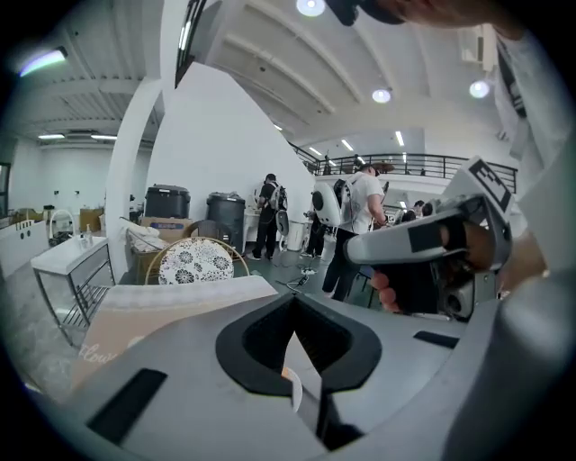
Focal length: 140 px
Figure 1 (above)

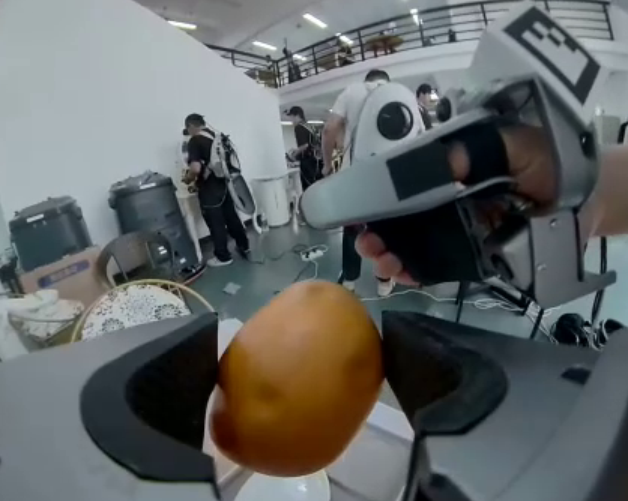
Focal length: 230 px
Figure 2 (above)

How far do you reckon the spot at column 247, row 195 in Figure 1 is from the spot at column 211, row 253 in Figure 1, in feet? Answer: Around 7.3 feet.
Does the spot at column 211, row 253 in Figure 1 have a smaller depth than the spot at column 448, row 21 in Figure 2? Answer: Yes.
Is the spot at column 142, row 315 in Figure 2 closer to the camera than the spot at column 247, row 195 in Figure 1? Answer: Yes.
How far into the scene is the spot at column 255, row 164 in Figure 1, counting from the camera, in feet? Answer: Around 8.8 feet.
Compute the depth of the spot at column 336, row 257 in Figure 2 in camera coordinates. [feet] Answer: Around 7.8 feet.
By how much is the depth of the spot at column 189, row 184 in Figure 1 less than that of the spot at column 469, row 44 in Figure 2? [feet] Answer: 2.3 feet.
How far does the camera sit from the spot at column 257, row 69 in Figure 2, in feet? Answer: Around 14.8 feet.
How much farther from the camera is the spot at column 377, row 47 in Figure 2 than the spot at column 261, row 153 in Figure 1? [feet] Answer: 3.8 feet.
